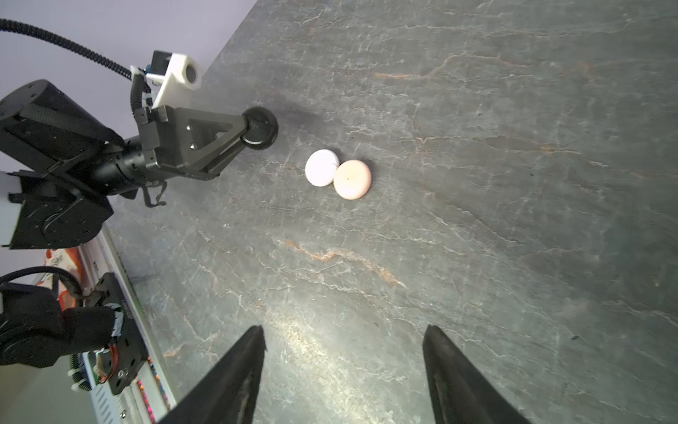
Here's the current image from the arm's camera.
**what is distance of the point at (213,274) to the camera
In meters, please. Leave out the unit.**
0.366

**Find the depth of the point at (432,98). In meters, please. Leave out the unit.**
0.313

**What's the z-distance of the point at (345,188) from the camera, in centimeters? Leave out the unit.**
30.5

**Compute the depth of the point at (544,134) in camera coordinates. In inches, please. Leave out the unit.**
9.9

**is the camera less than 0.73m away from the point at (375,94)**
yes

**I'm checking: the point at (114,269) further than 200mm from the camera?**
yes

